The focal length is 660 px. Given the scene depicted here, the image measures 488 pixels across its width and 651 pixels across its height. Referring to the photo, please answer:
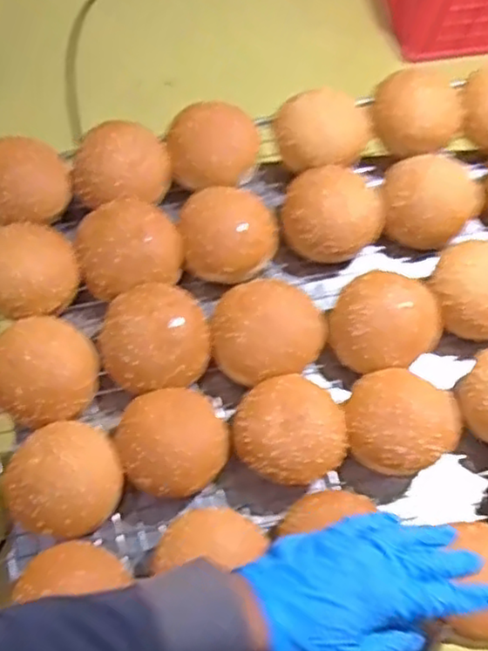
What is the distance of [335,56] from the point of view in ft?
7.38

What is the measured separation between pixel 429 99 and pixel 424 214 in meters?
0.12

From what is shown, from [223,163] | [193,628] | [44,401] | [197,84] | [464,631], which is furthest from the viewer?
[197,84]

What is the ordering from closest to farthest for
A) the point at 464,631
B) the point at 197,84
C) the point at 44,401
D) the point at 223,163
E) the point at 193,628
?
the point at 193,628, the point at 464,631, the point at 44,401, the point at 223,163, the point at 197,84

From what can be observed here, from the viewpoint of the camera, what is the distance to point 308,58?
7.310ft

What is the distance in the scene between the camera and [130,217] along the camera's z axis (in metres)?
0.63

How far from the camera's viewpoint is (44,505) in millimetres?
509

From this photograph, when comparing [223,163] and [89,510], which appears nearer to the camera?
[89,510]

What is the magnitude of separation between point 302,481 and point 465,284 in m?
0.24

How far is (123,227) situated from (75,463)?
0.23m

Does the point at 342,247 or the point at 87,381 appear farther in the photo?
the point at 342,247

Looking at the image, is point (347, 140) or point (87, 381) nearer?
point (87, 381)

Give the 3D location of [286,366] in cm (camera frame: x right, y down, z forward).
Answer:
(3.6, 3.8, 58.6)

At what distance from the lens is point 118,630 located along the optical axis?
331mm

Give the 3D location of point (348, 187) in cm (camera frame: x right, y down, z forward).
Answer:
(9.9, -12.9, 68.2)

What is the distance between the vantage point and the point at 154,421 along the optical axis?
55.5 cm

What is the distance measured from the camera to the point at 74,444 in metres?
0.53

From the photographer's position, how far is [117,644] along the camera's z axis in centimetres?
32.9

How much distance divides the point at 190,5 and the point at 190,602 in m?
1.99

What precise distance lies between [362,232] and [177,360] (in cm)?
23.7

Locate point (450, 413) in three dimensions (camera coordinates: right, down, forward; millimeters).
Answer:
(173, 77, 574)

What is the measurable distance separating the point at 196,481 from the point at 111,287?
0.20 meters

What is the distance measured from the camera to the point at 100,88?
1956 mm
